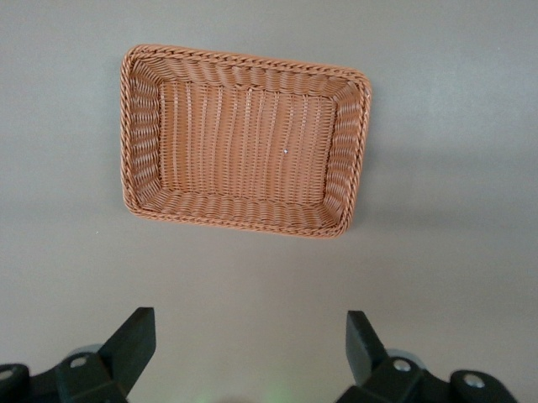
Give me the fingertip distance to the brown basket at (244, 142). [inches]
Answer:
15.4
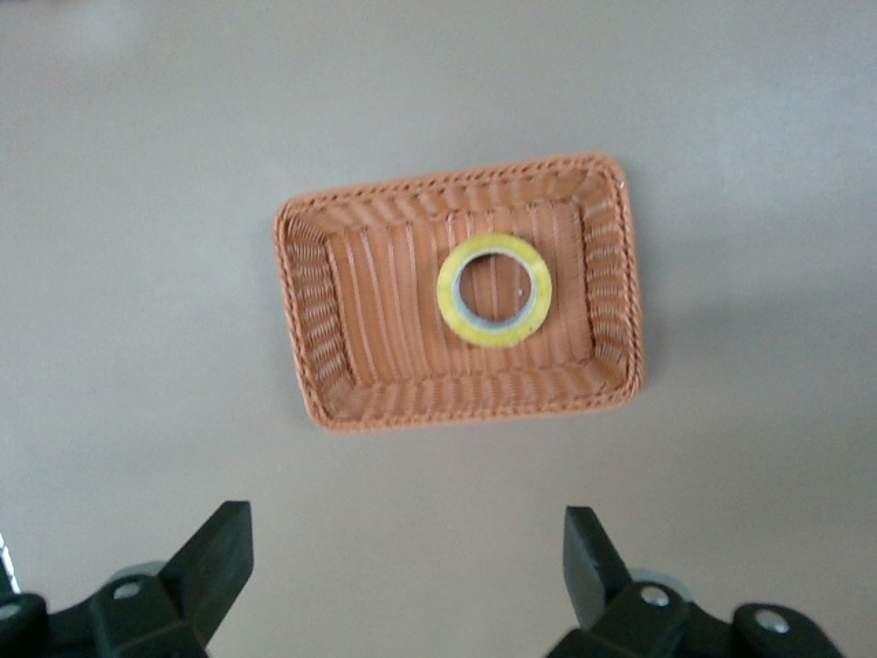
Give me the fingertip distance to the tape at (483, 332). [inches]
Answer:
15.1
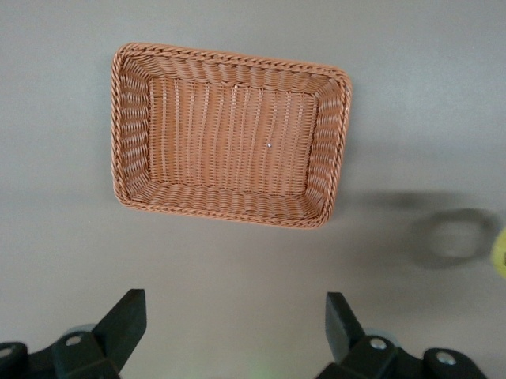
Give me the fingertip distance to the brown basket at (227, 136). [inches]
Answer:
15.0
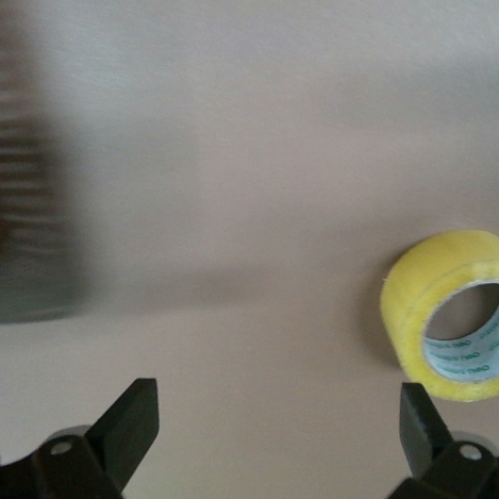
Give me the fingertip distance to the tape at (480, 365). [inches]
Answer:
7.5
